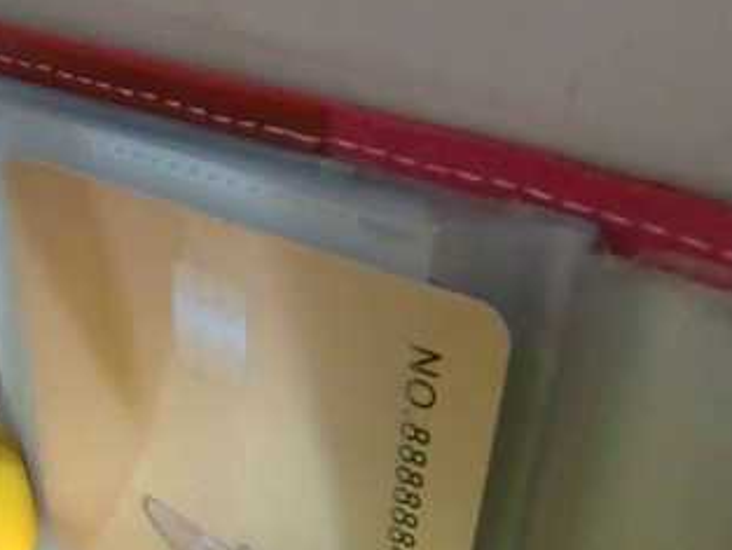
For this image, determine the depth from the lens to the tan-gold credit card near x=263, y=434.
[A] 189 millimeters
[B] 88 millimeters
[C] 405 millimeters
B

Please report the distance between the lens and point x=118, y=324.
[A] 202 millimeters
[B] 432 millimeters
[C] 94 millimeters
C

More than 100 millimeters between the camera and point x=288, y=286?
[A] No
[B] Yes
A

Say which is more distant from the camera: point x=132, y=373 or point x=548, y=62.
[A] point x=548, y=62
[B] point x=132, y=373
B

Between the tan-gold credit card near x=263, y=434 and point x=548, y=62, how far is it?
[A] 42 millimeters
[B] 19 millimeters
A

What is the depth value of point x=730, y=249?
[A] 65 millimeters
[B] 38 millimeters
A

